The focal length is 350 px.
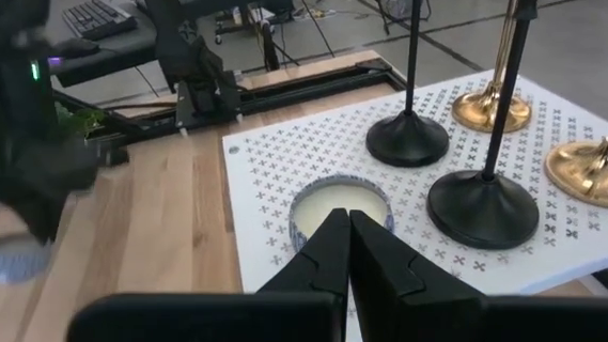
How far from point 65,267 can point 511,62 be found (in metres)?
0.51

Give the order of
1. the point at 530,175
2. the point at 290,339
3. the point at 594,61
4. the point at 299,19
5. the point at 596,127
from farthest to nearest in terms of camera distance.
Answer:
the point at 299,19 > the point at 594,61 > the point at 596,127 > the point at 530,175 > the point at 290,339

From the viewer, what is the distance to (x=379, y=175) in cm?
27.0

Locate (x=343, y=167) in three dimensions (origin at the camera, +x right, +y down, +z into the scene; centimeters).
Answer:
(3.2, -0.3, 28.4)

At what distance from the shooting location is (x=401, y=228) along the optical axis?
22.9 centimetres

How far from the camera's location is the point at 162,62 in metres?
0.60

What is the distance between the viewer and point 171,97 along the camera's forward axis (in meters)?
0.77

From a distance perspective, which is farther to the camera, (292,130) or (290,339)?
(292,130)

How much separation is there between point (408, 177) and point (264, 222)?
0.11 meters

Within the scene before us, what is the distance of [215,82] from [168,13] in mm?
141

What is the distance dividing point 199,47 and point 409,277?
61.5 centimetres

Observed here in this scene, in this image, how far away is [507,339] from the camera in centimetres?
3.6

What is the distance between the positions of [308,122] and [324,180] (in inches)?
5.22

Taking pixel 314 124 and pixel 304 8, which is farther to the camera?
pixel 304 8

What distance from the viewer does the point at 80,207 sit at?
52.8cm

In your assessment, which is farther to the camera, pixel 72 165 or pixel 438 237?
pixel 72 165

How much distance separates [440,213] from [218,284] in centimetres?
27.1

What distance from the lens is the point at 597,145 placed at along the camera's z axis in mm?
237

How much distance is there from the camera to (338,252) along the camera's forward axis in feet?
0.24

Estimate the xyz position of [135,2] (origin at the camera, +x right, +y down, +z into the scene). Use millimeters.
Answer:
(-547, -546, 1131)

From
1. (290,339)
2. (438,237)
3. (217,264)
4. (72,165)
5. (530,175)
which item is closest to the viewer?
(290,339)

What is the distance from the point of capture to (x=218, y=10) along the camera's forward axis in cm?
99.0

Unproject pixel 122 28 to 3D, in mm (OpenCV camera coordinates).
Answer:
(-513, -403, 988)
